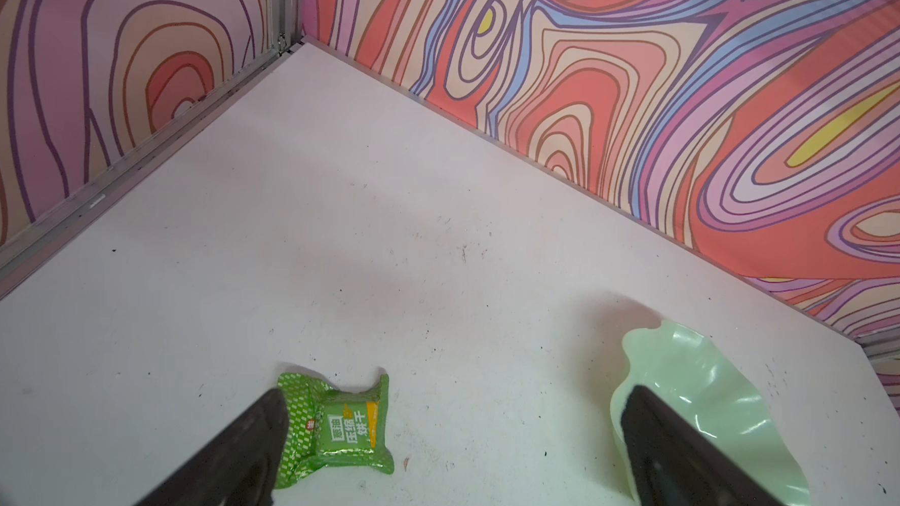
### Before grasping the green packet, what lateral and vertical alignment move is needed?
left by 8.3 cm, down by 15.1 cm

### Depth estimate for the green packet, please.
25.0 cm

